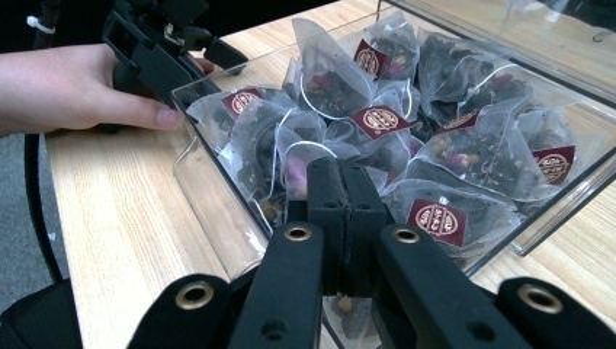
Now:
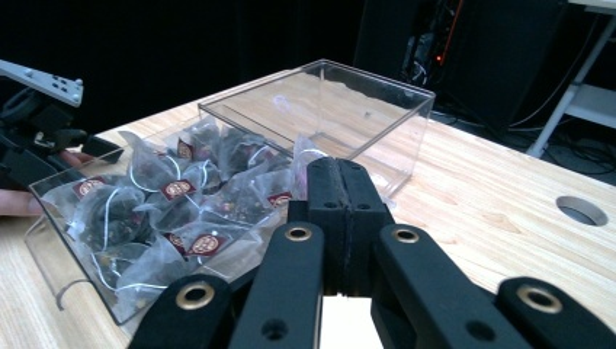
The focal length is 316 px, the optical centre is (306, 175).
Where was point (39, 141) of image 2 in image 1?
[170, 36]
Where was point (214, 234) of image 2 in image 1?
[444, 204]
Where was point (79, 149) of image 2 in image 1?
[201, 54]
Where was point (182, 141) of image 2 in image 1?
[367, 46]
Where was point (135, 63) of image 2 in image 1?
out of view
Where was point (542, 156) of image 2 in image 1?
out of view
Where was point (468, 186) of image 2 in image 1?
out of view
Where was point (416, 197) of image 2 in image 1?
out of view
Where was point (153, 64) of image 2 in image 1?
out of view
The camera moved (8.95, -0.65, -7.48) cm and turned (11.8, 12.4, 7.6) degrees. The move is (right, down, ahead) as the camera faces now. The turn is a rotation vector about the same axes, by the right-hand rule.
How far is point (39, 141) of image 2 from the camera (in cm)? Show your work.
In image 1: (170, 36)
Lens distortion: small
With the camera's turn undone = (170, 36) rotated by (-11.8, -12.4, -7.6) degrees = (77, 120)
Disparity in x = 77 - 39 = 38 px
Pixels from centre = 77 - 306 = -229 px
Depth = (focal length * move right - pixels from centre * move ahead) / disparity = (316 * 8.95 - (-229) * (-7.48)) / 38 = (2828.2 - 1712.92) / 38 = 1115.28 / 38 = 29.3 cm
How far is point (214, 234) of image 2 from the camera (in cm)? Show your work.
In image 1: (444, 204)
Lens distortion: small
With the camera's turn undone = (444, 204) rotated by (-11.8, -12.4, -7.6) degrees = (378, 254)
Disparity in x = 378 - 214 = 164 px
Pixels from centre = 378 - 306 = 72 px
Depth = (focal length * move right - pixels from centre * move ahead) / disparity = (316 * 8.95 - 72 * (-7.48)) / 164 = (2828.2 - (-538.56)) / 164 = 3366.76 / 164 = 20.5 cm
